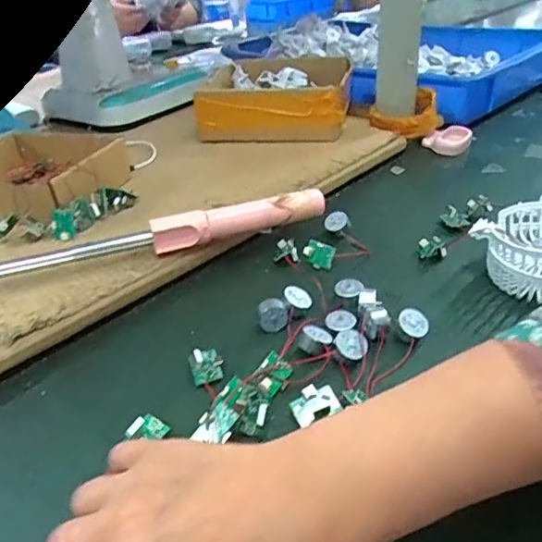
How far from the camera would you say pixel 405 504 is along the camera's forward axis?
23.5 centimetres

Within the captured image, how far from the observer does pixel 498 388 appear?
0.255 meters

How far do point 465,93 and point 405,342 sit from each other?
444 millimetres

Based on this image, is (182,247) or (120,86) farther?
(120,86)

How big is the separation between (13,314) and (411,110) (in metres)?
0.546

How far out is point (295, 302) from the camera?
0.442m

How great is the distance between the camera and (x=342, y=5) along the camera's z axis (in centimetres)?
152.1

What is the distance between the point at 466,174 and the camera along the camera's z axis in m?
0.646

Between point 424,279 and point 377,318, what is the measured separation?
0.109m

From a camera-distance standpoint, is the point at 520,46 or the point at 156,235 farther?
the point at 520,46

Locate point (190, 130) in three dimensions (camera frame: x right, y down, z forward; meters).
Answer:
(-0.107, -0.184, 0.715)

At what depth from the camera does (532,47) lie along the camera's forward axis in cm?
88.1

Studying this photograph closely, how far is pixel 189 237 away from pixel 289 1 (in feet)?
4.281

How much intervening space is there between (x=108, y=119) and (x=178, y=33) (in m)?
0.664

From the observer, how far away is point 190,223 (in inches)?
19.07

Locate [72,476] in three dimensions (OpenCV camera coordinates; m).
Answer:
(-0.134, 0.139, 0.368)

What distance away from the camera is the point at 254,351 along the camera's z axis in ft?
1.404

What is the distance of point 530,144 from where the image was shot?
69.3cm

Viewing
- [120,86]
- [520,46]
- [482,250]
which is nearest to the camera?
[482,250]

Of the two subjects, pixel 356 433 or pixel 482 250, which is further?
pixel 482 250

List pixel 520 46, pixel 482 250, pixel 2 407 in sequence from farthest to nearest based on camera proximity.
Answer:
pixel 520 46, pixel 482 250, pixel 2 407

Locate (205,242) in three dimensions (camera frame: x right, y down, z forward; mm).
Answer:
(-60, -26, 496)

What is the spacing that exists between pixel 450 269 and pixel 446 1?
1.455 meters
